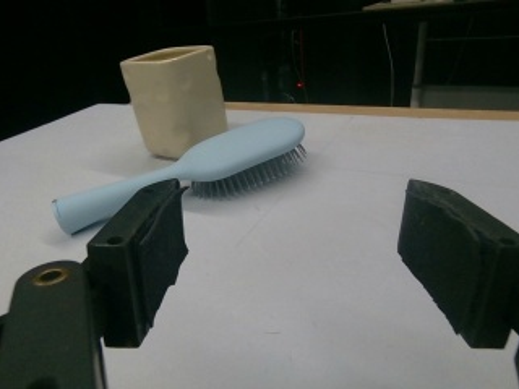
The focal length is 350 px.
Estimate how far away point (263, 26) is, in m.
1.42
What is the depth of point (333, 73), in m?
1.78
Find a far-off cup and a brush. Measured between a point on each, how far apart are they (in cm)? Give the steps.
Far-off cup: pixel (172, 81), depth ≈ 33.8 cm
Brush: pixel (245, 158), depth ≈ 28.8 cm
Difference across the image ≈ 10.7 cm
Depth difference = 33.8 - 28.8 = 5.0 cm
Straight-line distance = sqrt(difference across the image^2 + depth difference^2) = sqrt(10.7^2 + 5.0^2) = 11.8 cm
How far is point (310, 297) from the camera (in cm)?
19.9
